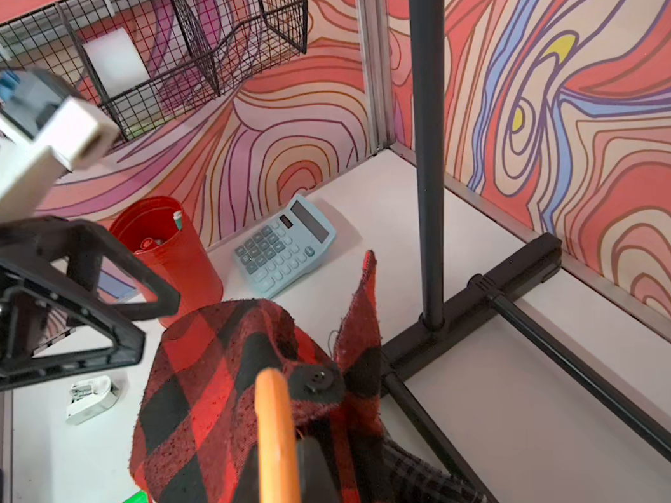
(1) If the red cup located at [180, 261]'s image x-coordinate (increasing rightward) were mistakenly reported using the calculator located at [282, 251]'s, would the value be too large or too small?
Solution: Too large.
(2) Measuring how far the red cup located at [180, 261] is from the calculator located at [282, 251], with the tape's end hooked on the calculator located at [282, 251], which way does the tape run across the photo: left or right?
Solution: Left.
